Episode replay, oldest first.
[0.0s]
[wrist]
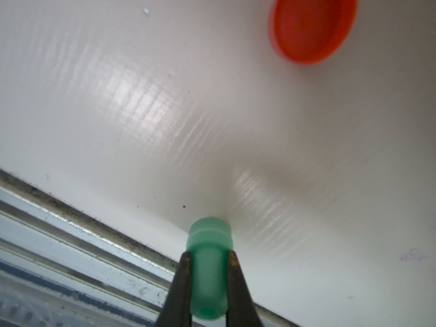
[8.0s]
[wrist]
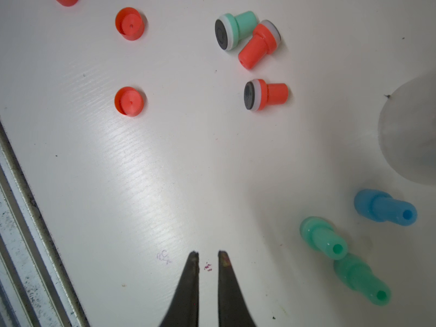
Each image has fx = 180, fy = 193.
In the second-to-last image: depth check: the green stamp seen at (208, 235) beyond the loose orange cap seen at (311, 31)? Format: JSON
{"estimate": true}
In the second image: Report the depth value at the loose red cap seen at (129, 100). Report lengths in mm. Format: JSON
{"estimate_mm": 184}
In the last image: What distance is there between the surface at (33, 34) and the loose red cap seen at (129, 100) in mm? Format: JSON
{"estimate_mm": 120}
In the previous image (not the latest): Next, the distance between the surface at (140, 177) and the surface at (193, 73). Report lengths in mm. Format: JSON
{"estimate_mm": 52}
